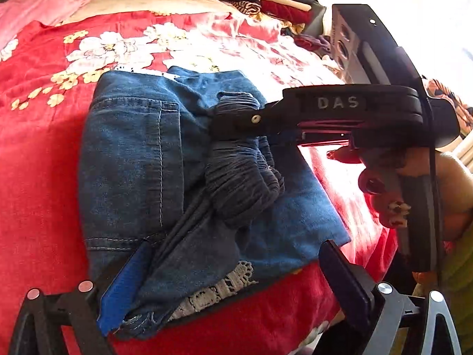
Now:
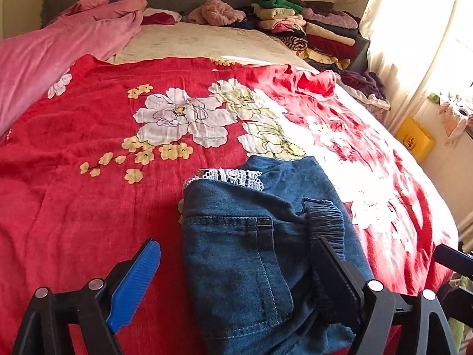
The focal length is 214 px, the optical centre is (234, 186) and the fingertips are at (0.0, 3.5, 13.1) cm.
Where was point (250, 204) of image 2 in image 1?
[157, 89]
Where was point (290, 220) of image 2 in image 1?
[200, 113]
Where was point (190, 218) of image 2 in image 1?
[91, 108]
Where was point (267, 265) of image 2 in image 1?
[165, 148]
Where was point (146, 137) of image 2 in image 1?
[74, 70]
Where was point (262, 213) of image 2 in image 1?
[169, 98]
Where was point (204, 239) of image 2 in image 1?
[100, 122]
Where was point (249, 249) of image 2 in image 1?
[149, 131]
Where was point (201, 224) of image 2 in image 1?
[99, 108]
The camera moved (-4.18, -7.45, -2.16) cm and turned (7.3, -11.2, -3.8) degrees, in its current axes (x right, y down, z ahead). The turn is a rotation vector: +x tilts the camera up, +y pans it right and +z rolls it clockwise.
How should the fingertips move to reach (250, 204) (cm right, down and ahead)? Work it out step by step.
In image 1: (157, 89)
Lens distortion: too large to triangulate
Estimated depth: about 19.1 cm
Right of the camera = (x - centre x) * depth / focal length = (250 - 234) * 19.1 / 214 = 1.4 cm
Down from the camera = (y - centre y) * depth / focal length = (204 - 186) * 19.1 / 214 = 1.6 cm
Offset = (right, down, depth) - fingertips = (1.4, 1.6, 19.1) - (0.0, 3.5, 13.1) = (1.4, -1.9, 6.0) cm
Between the fingers? no
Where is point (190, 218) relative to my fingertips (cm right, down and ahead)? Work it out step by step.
In image 1: (91, 108)
Lens distortion: too large to triangulate
Estimated depth: about 17.9 cm
Right of the camera = (x - centre x) * depth / focal length = (190 - 234) * 17.9 / 214 = -3.7 cm
Down from the camera = (y - centre y) * depth / focal length = (218 - 186) * 17.9 / 214 = 2.7 cm
Offset = (right, down, depth) - fingertips = (-3.7, 2.7, 17.9) - (0.0, 3.5, 13.1) = (-3.7, -0.8, 4.8) cm
Between the fingers? no
